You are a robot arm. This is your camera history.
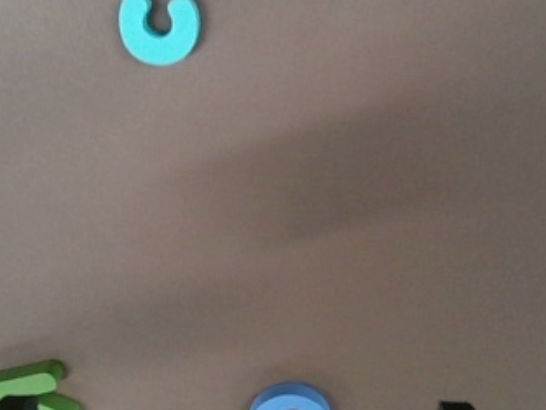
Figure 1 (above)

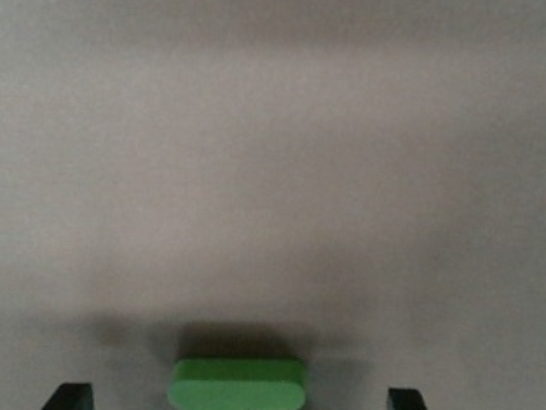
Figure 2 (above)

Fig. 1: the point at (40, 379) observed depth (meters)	0.265
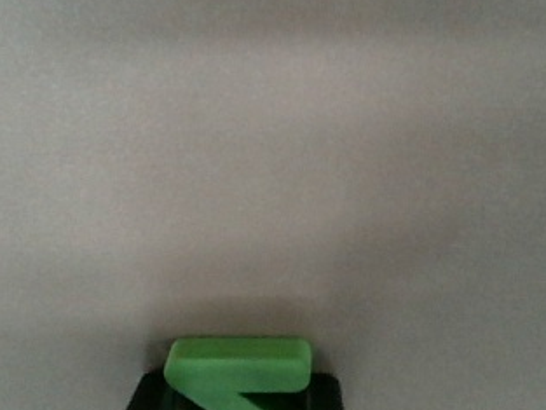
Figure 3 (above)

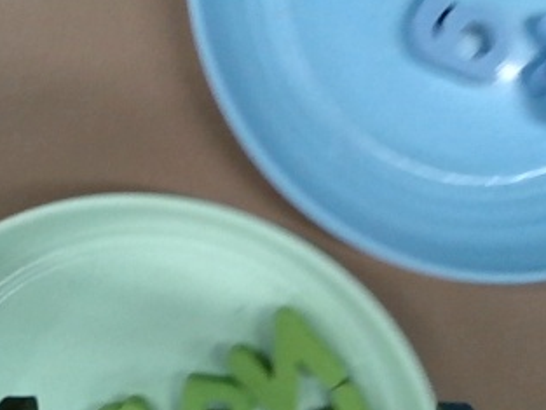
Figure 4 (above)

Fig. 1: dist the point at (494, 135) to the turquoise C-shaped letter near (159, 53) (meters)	0.116
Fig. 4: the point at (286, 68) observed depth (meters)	0.218
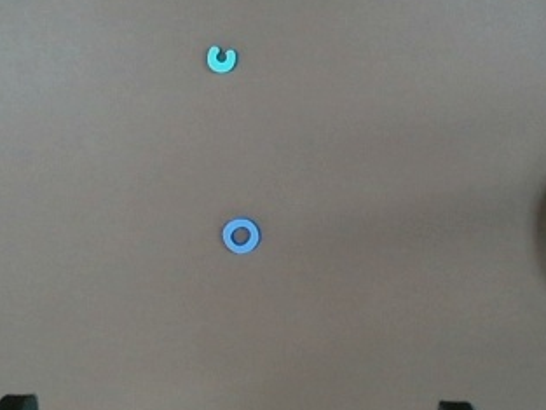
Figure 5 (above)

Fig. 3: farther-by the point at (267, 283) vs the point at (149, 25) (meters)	0.022
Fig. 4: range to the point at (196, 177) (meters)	0.232
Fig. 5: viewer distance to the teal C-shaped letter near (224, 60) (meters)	0.602
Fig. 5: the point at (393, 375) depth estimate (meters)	0.673
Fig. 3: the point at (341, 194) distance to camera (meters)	0.136
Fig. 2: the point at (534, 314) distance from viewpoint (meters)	0.156
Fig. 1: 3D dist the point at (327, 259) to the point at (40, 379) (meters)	0.121
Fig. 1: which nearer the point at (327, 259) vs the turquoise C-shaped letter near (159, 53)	turquoise C-shaped letter near (159, 53)
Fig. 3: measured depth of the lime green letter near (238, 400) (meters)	0.149
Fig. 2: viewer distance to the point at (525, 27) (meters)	0.130
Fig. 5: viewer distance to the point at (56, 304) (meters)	0.632
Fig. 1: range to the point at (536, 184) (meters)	0.237
